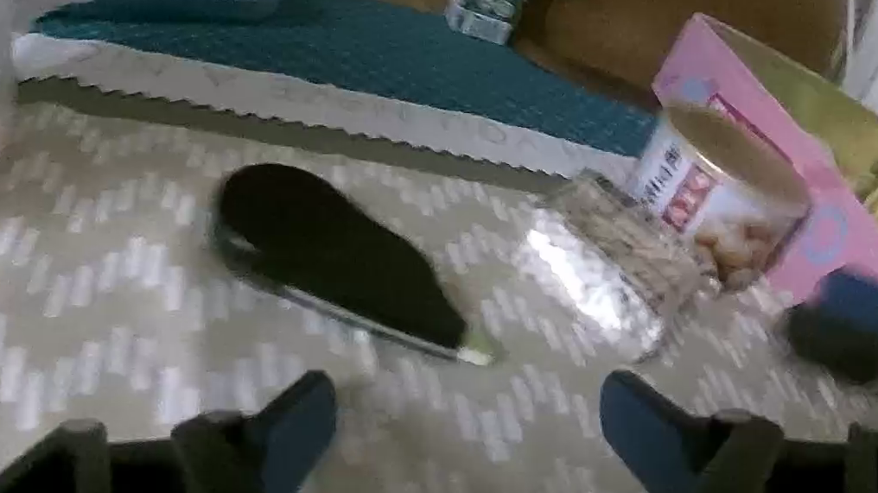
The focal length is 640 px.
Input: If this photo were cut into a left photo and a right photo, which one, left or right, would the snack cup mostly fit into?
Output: right
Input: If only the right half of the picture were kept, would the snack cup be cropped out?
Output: no
